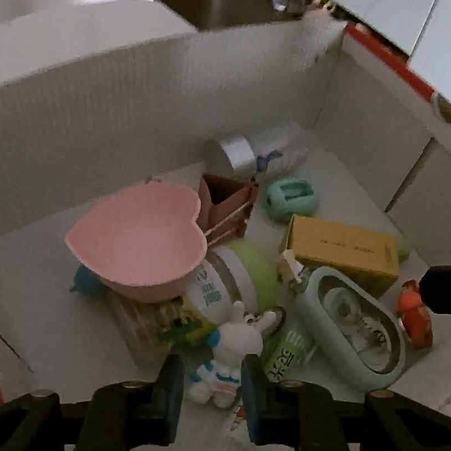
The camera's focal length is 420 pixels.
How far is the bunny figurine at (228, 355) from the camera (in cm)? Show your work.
Real size ≈ 5.0 cm
Endpoints: (205, 402), (248, 316)
Apparent size = sqrt((248 - 205)^2 + (402 - 316)^2) = 96 px
Depth = focal length * real size / apparent size = 420 * 5.0 / 96 = 21.9 cm
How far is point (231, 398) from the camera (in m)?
0.203
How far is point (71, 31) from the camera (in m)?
0.393
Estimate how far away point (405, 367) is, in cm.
22.5
